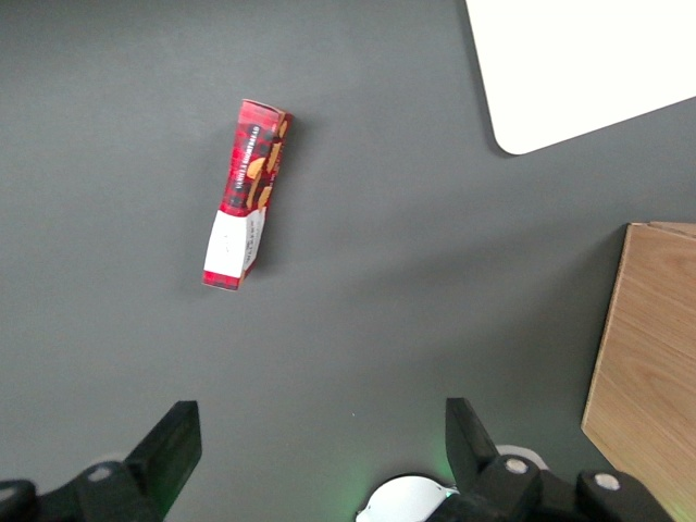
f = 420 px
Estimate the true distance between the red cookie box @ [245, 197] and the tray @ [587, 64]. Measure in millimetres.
453
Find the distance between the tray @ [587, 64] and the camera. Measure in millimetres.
525
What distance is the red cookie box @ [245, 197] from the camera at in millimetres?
468
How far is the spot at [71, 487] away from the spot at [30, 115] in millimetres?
578
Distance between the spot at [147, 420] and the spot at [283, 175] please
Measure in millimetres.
438
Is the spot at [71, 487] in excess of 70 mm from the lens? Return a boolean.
True
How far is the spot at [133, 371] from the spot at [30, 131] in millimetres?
350
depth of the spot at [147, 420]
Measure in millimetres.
655
